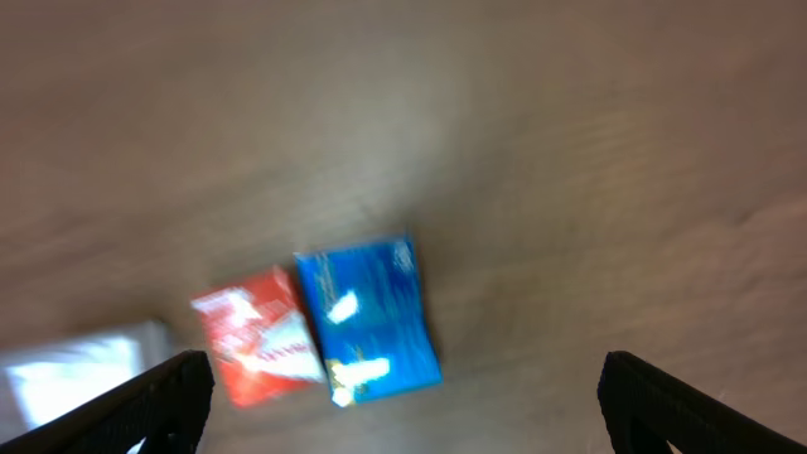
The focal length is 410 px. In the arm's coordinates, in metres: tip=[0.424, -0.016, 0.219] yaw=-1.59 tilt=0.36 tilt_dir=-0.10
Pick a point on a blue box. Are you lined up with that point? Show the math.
Blue box: at (359, 279)
Going straight down, the gripper lands at: (392, 255)
Error right in the image ≈ -0.024 m
Error up in the image ≈ -0.016 m
Image right, in the arm's axes = (cos(yaw), sin(yaw)) = (cos(-1.59), sin(-1.59)) = (-0.019, -1.000)
Image up, in the arm's axes = (-sin(yaw), cos(yaw)) = (1.000, -0.019)
Move = error right × image right + error up × image up = -0.024 × (-0.019, -1.000) + (-0.016) × (1.000, -0.019) = (-0.016, 0.024) m
New position = tip + move = (0.424, -0.016) + (-0.016, 0.024) = (0.408, 0.008) m
Distance to move = √((-0.016)² + 0.024²) = 0.029 m
Lined up (within 0.02 m)? 0.029 ≥ 0.02, so no
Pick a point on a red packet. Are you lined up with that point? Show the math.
Red packet: at (265, 353)
Going straight down, the gripper lands at: (392, 255)
Error right in the image ≈ -0.092 m
Error up in the image ≈ -0.072 m
Image right, in the arm's axes = (cos(yaw), sin(yaw)) = (cos(-1.59), sin(-1.59)) = (-0.019, -1.000)
Image up, in the arm's axes = (-sin(yaw), cos(yaw)) = (1.000, -0.019)
Move = error right × image right + error up × image up = -0.092 × (-0.019, -1.000) + (-0.072) × (1.000, -0.019) = (-0.070, 0.093) m
New position = tip + move = (0.424, -0.016) + (-0.070, 0.093) = (0.354, 0.077) m
Distance to move = √((-0.070)² + 0.093²) = 0.116 m
Lined up (within 0.02 m)? 0.116 ≥ 0.02, so no
